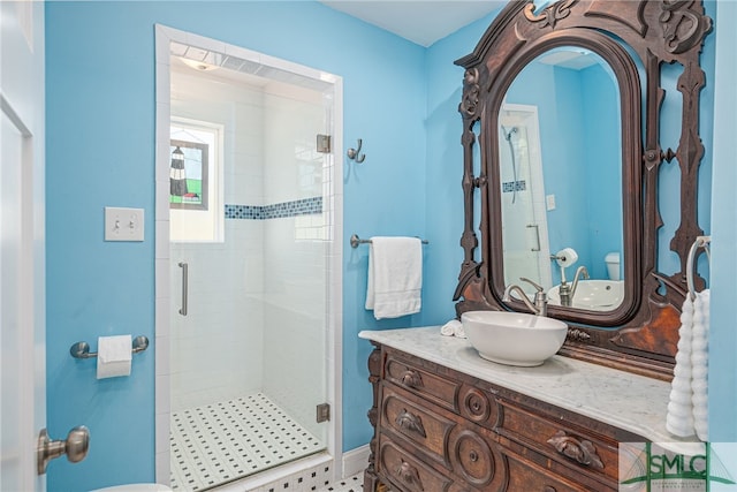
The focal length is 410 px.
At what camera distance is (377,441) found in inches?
76.4

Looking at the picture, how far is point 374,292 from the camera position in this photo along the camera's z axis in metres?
2.19

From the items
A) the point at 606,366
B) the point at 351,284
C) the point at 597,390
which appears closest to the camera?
the point at 597,390

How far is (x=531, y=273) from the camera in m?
1.86

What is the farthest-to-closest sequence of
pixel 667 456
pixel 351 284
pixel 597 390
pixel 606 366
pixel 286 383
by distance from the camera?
pixel 286 383, pixel 351 284, pixel 606 366, pixel 597 390, pixel 667 456

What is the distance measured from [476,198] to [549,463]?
1.27 meters

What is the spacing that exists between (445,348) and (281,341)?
4.48 ft

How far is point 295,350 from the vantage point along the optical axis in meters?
2.59

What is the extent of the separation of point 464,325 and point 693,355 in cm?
75

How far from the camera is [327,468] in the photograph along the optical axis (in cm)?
215

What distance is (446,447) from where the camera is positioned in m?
1.57

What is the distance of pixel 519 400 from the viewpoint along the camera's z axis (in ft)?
4.26

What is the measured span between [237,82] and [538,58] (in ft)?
6.01

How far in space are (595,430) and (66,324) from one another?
1.78 metres

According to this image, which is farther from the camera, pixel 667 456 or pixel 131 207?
pixel 131 207

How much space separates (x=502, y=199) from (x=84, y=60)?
1.84 metres

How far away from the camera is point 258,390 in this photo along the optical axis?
2.92 metres

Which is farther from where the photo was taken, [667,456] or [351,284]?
[351,284]

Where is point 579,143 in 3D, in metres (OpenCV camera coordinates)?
(0.87, -0.42, 1.67)

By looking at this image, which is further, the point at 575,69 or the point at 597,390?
the point at 575,69

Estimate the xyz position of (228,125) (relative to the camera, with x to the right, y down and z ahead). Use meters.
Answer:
(-0.92, -0.79, 2.66)

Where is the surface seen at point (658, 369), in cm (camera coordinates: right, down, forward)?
(98, 42, 137)

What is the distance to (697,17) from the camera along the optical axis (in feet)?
4.27
